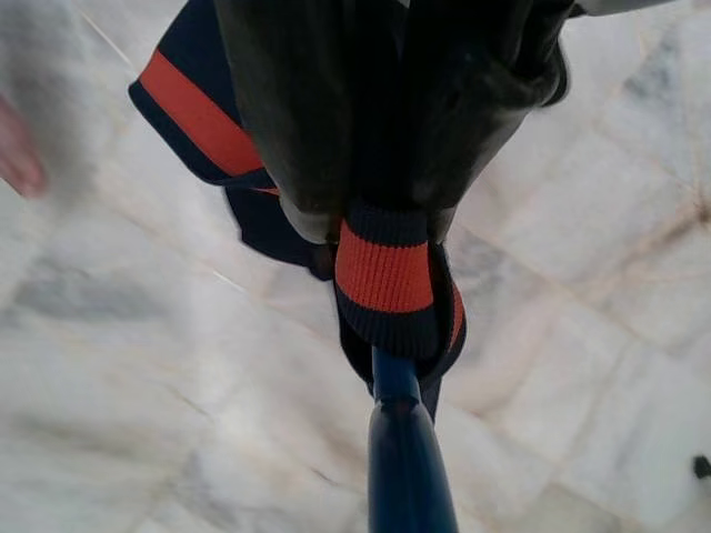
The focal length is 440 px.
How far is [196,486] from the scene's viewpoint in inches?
27.61

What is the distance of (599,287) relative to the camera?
0.717 metres

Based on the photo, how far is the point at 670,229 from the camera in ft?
2.332

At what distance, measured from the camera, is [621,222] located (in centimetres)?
69.9

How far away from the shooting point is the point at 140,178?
24.22 inches

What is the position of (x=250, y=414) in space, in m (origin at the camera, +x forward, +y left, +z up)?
(0.689, 0.166, -0.218)

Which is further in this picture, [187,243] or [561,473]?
[561,473]

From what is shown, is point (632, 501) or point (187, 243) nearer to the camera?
point (187, 243)

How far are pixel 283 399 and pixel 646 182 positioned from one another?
26.11 inches

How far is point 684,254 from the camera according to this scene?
723 mm

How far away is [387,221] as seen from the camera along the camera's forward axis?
71mm

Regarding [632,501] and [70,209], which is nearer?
[70,209]

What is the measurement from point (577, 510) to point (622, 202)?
0.557 meters

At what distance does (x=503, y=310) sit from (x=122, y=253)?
58.3 centimetres

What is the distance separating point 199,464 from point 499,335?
52.0cm

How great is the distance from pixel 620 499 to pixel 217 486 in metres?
0.726

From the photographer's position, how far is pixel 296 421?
698 millimetres

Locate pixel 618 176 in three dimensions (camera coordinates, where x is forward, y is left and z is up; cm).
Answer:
(68.2, -40.7, 15.5)

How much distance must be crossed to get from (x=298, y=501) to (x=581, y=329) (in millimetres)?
547

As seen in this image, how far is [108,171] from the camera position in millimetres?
609

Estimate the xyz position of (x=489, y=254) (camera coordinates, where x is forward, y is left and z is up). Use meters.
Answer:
(0.685, -0.206, 0.032)
